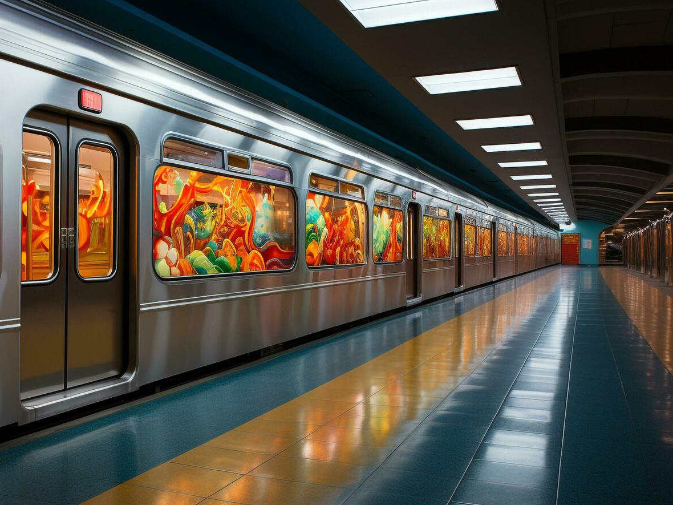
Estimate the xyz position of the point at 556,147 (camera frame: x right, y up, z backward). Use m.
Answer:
(4.96, 2.38, -14.51)

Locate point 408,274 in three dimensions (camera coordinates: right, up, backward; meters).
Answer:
(1.49, -0.47, -13.30)

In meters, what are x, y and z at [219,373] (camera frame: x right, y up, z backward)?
(-1.15, -1.19, -6.08)

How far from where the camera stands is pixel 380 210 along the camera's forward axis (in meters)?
10.5

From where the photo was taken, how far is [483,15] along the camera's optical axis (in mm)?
6303

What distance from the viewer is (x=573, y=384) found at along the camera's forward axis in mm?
5753

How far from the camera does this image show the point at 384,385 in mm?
5613

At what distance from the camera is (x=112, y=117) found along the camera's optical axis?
4517 millimetres

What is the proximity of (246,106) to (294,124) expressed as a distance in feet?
3.84

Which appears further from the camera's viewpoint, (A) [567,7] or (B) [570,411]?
(A) [567,7]

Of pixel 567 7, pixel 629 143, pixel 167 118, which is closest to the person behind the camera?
pixel 167 118

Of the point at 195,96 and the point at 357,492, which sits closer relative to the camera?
the point at 357,492

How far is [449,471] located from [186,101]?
3565 mm

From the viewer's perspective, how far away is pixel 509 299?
15259 millimetres

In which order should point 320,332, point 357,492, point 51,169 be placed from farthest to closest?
1. point 320,332
2. point 51,169
3. point 357,492

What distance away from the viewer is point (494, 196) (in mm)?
33629

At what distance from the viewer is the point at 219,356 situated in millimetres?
5915

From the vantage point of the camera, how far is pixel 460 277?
17.5 m

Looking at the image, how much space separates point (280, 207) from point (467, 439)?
381cm

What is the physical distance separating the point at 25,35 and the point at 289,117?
374 cm

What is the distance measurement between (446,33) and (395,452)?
4.85 metres

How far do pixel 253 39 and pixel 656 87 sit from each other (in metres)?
6.19

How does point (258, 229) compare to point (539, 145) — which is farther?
point (539, 145)
